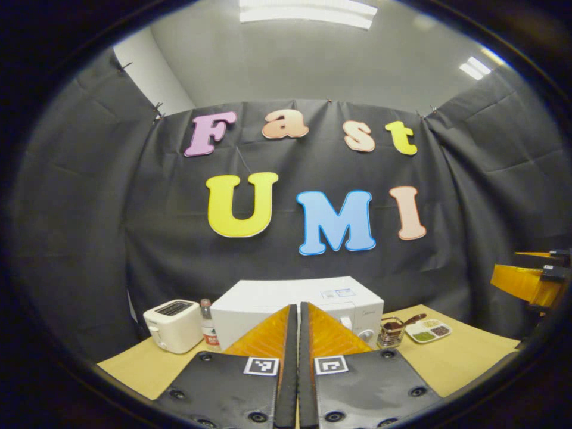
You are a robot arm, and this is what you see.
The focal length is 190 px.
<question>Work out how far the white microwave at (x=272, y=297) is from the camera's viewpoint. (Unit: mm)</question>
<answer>503 mm</answer>
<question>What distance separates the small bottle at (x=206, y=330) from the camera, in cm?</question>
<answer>48.3 cm</answer>
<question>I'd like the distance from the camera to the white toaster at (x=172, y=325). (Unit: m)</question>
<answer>0.416 m</answer>
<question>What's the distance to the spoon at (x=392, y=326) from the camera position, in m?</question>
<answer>0.445 m</answer>
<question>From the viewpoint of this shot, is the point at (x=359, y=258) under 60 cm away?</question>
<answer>no</answer>
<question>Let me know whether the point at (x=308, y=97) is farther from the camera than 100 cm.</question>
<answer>yes</answer>
